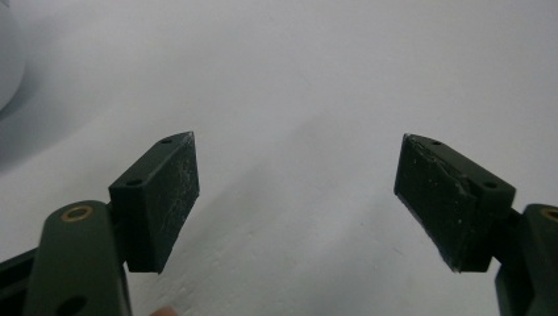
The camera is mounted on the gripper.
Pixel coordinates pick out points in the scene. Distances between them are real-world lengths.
the spot at <240, 184>–the spot at <137, 144> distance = 5.7 cm
the spot at <520, 241> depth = 6.5 cm
closest to lens, the spot at <267, 225> or the spot at <90, 237> = the spot at <90, 237>
